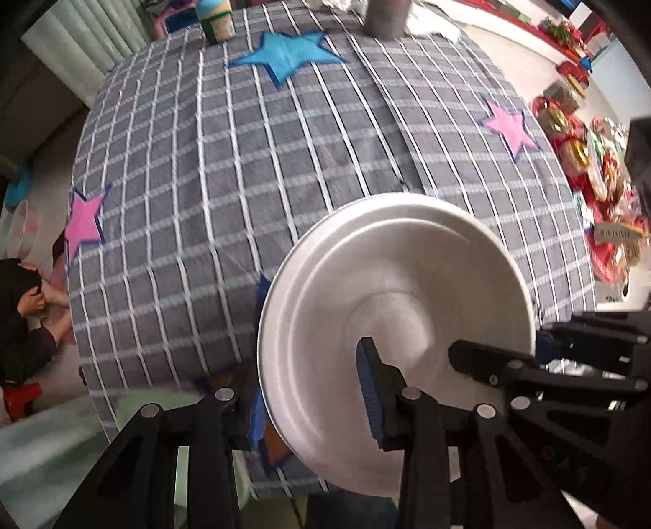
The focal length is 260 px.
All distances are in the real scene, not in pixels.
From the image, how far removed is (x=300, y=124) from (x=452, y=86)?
237 millimetres

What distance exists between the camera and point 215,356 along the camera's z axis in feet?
0.680

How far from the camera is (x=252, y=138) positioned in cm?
24.5

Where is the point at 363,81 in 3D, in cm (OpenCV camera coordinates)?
(5.0, -23.5, 26.4)

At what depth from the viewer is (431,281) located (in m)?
0.160

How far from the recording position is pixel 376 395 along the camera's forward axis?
0.083 metres

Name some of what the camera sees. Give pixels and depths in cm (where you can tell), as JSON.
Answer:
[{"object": "jar", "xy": [216, 20]}, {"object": "white bowl", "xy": [391, 313], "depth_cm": 16.6}, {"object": "grey checked tablecloth", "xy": [240, 162], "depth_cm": 24.0}, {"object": "grey cylinder", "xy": [385, 14]}]

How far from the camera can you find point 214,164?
23.8 cm

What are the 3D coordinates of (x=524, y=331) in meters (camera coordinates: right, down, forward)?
(0.117, 0.037, 0.113)

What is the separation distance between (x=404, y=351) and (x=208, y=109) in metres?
0.331

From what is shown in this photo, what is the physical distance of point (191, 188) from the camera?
23.3 cm

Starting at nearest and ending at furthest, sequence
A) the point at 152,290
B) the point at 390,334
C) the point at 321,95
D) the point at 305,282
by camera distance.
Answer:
the point at 305,282 → the point at 390,334 → the point at 152,290 → the point at 321,95

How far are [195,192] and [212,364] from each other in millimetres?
171

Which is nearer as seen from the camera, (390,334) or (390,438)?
(390,438)

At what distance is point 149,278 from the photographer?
8.56 inches

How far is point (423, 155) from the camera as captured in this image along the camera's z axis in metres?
0.247

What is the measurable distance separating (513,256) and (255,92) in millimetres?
361

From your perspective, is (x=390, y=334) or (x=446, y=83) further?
(x=446, y=83)
